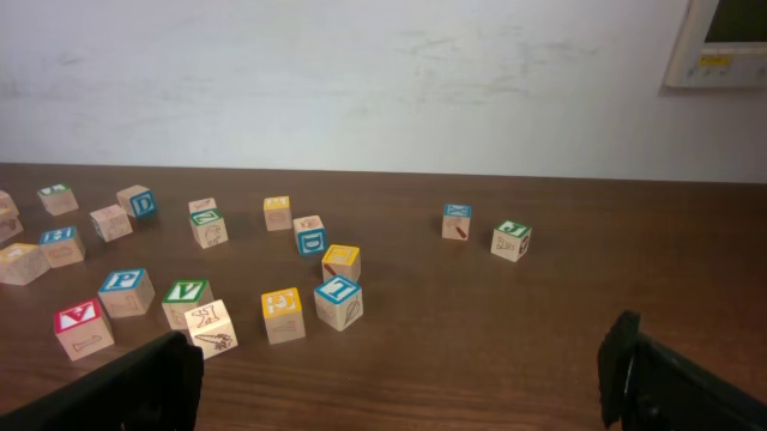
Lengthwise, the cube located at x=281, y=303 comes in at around 41mm.
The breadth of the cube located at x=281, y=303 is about 29mm.
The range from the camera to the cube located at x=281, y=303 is 318mm.
